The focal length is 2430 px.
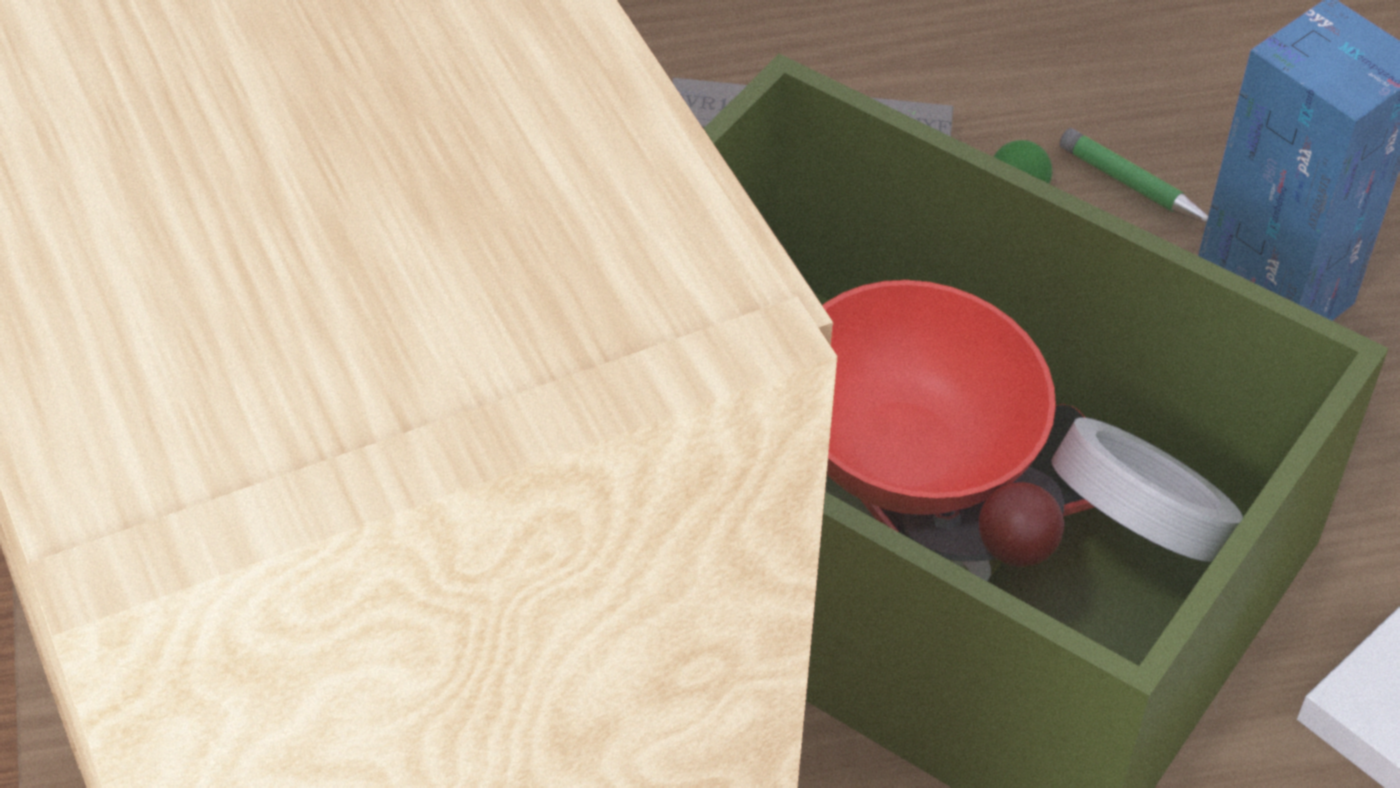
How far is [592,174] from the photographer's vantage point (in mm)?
503

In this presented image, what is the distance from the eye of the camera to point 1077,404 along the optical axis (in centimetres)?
142.0

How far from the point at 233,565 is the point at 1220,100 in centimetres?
127.9

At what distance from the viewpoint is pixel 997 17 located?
1.670m

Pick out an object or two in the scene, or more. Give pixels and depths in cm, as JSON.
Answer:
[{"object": "bowl", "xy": [932, 397], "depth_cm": 132.8}, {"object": "ball", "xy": [1021, 524], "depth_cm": 121.2}]

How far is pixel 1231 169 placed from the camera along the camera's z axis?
1421mm

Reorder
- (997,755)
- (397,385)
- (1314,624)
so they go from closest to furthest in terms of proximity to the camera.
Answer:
(397,385), (997,755), (1314,624)

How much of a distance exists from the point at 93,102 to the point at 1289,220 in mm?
1008

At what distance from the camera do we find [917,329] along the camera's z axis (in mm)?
1326

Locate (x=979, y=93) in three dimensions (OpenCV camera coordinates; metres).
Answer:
(0.186, -0.200, 1.621)

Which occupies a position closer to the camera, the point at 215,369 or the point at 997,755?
the point at 215,369

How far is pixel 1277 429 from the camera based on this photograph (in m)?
1.332

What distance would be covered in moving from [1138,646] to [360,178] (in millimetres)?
912

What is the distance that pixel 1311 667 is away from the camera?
1.335 meters

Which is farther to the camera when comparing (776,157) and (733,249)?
(776,157)

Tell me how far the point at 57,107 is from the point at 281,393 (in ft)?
0.313

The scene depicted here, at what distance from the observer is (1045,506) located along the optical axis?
1.217 m

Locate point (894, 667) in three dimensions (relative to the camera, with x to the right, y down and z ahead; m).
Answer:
(0.099, 0.139, 1.239)
